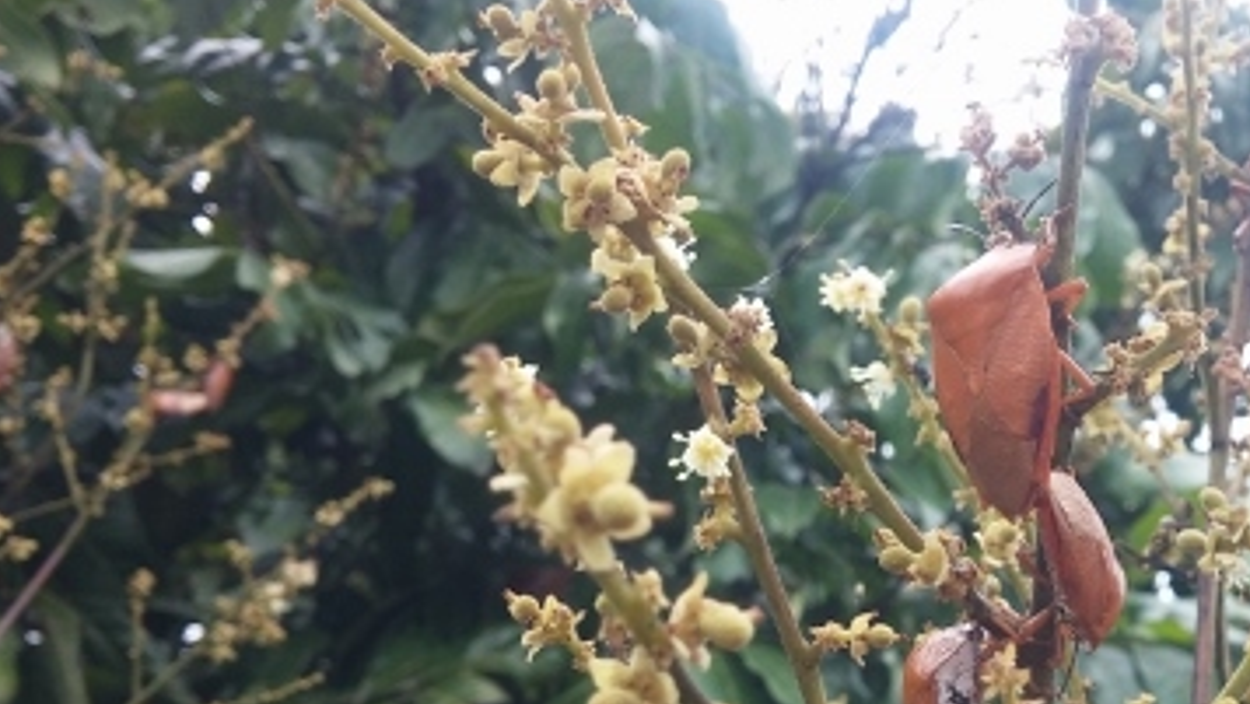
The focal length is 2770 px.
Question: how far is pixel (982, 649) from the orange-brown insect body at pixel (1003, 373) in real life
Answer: 3 centimetres.

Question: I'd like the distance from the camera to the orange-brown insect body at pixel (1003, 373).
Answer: 26 centimetres.

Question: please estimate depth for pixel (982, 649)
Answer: 27 centimetres.

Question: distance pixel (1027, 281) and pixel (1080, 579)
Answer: 3 centimetres.

